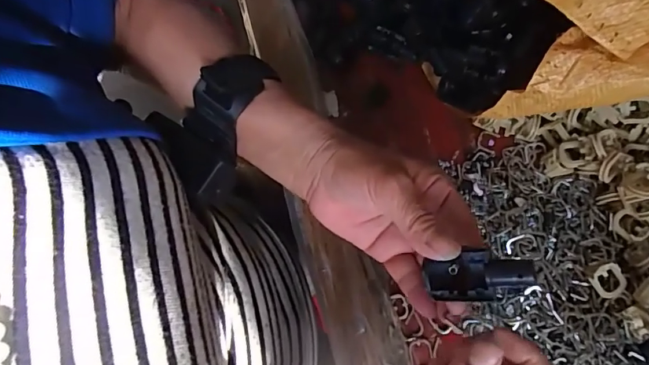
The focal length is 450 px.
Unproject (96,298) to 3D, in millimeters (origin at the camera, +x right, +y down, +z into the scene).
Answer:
(-89, 45, 196)

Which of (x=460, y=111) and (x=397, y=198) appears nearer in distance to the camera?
(x=397, y=198)

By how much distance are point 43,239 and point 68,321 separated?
33 mm

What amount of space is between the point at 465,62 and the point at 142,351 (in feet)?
0.948

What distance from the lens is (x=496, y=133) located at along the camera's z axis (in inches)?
14.55

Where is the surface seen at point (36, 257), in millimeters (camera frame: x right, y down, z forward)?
(-107, 27, 185)

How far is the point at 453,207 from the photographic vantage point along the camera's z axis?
0.252 m

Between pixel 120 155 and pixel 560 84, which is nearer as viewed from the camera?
pixel 120 155

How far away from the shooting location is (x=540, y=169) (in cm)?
35.7

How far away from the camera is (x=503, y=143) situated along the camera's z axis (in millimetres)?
369

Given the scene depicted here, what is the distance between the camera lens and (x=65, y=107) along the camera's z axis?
0.712 feet

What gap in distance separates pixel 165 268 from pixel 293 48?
0.809ft

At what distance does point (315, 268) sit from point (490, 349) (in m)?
0.166

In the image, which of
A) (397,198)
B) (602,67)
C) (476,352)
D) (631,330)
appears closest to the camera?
(476,352)

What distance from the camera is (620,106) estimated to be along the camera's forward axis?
31.0cm

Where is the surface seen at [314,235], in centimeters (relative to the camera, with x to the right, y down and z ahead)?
(-0.6, 4.1, 36.5)

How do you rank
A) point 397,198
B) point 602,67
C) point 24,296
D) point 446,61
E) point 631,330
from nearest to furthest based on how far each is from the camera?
point 24,296 → point 397,198 → point 602,67 → point 631,330 → point 446,61

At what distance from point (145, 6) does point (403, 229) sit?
0.216 metres

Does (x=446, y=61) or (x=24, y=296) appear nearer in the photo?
(x=24, y=296)

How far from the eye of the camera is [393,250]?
0.274 m

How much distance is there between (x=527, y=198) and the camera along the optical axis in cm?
34.2

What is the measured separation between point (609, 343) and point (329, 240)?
0.693 feet

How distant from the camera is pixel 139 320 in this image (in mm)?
203
